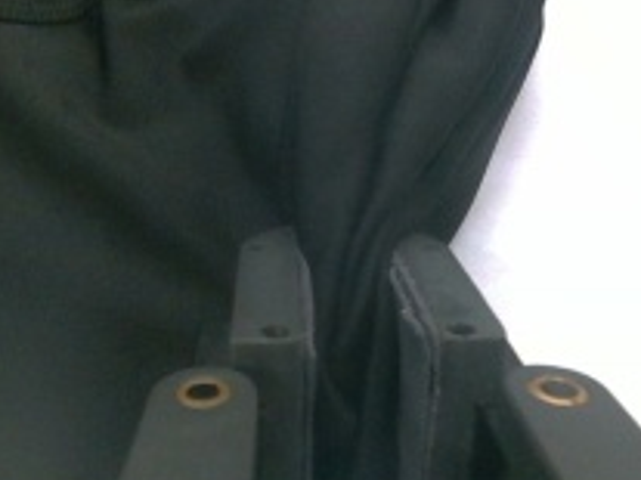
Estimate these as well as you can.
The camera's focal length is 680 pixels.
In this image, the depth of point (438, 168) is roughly 122 mm.
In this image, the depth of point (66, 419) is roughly 133 mm.
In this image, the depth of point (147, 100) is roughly 163 mm.
